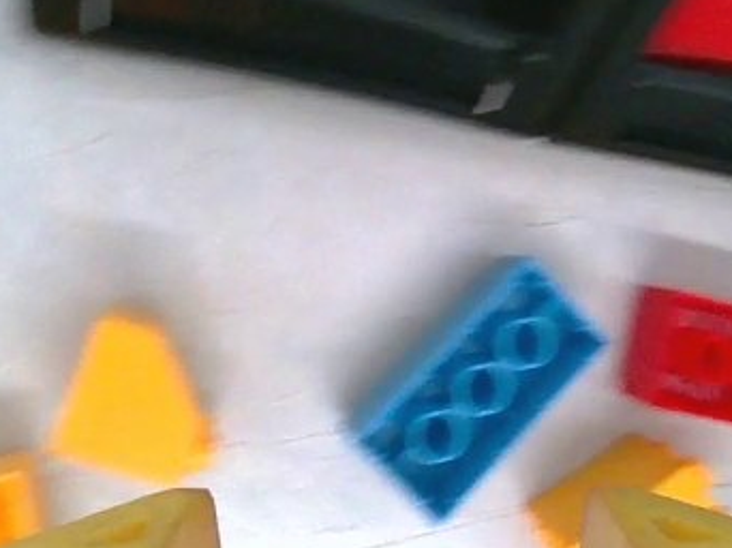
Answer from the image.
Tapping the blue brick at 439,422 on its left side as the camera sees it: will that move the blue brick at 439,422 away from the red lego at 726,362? no
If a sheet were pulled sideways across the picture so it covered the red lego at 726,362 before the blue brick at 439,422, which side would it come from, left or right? right
